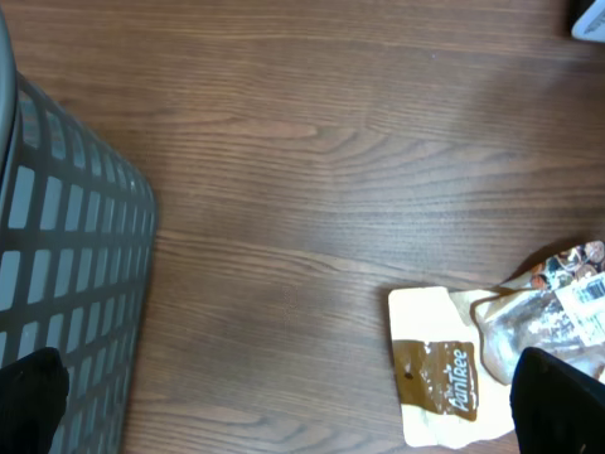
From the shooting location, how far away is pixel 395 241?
1.302ft

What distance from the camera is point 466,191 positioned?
397mm

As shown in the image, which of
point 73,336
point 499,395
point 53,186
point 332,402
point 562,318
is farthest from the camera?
point 332,402

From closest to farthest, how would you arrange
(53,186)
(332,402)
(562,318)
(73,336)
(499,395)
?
(499,395) → (53,186) → (73,336) → (562,318) → (332,402)

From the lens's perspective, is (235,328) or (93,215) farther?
(235,328)

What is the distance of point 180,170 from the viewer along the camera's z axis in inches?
16.00

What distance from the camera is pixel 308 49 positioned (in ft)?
1.344

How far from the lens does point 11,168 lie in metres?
0.144

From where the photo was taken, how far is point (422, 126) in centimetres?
40.2

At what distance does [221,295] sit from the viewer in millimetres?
399

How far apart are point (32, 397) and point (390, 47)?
415mm

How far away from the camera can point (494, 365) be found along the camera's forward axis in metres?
0.089

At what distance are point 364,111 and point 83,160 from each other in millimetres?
271

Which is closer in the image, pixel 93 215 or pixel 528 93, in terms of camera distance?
pixel 93 215

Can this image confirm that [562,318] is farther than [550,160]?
No

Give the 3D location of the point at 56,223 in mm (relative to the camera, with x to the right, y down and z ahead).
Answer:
(-123, -2, 194)

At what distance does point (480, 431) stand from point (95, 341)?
1.060 ft

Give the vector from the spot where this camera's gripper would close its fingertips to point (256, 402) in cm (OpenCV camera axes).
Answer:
(-3.6, 13.7, 29.9)

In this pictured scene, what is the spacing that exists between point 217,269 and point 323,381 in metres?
0.148

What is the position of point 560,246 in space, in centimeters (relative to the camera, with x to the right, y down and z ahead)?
(23.5, 1.8, 39.2)

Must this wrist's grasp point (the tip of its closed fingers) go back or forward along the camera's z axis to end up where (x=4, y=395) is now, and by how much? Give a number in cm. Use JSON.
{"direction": "back", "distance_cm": 2.4}

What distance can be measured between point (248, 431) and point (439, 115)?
1.168 ft

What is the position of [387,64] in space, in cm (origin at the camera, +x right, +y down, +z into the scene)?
(8.2, -15.8, 40.7)

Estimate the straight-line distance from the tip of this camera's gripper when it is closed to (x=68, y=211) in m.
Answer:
0.166

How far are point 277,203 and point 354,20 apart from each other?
0.646 ft

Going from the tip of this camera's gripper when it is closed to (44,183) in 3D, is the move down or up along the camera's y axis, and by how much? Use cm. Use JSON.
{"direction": "up", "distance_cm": 5.4}

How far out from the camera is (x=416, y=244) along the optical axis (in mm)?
396
